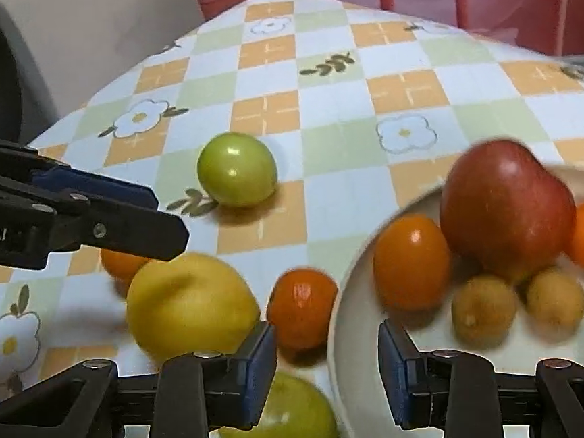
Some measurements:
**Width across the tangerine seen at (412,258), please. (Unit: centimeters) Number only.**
3.5

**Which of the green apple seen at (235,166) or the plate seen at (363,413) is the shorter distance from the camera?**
plate

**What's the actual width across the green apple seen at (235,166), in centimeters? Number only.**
4.8

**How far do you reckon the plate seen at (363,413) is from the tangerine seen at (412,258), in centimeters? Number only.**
6.9

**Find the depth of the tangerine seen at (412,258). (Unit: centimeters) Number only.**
21.6

